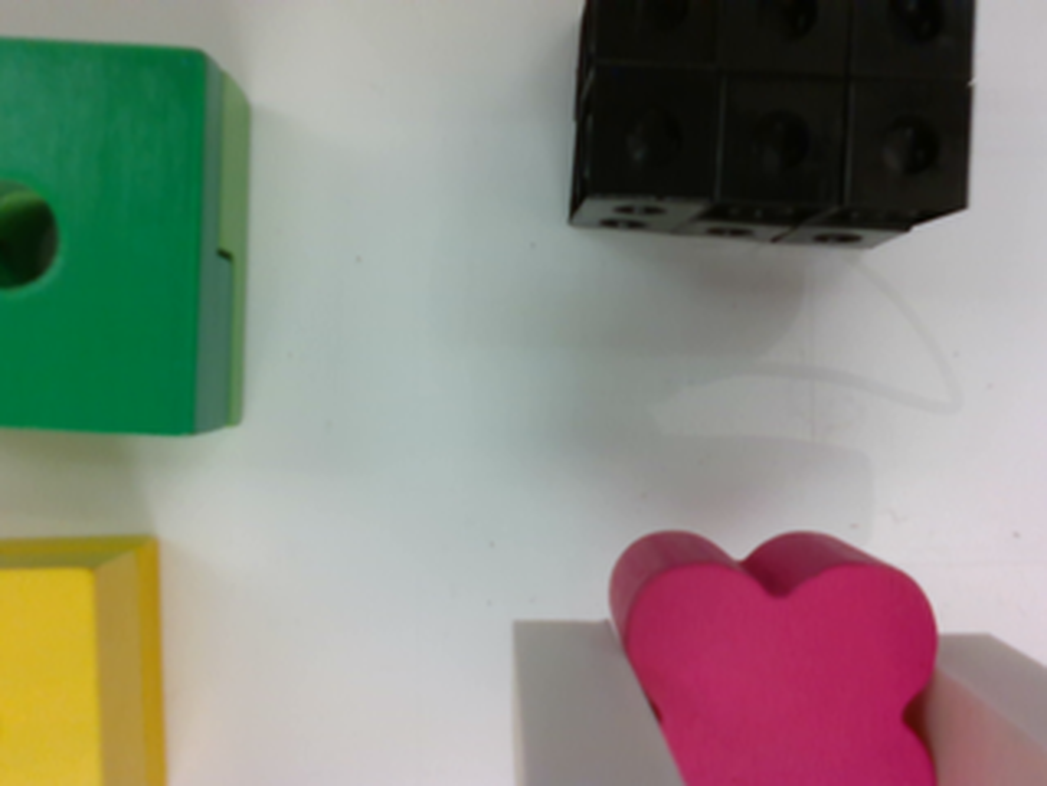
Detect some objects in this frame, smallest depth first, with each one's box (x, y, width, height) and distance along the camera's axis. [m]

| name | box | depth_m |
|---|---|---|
| black cube block | [720, 0, 131, 75] | 0.151 |
| black cube block | [851, 0, 124, 82] | 0.151 |
| black cube block | [573, 66, 147, 167] | 0.153 |
| black cube block | [717, 75, 130, 148] | 0.153 |
| black cube block | [847, 79, 125, 147] | 0.154 |
| green block | [0, 39, 249, 397] | 0.157 |
| yellow block | [0, 537, 167, 249] | 0.161 |

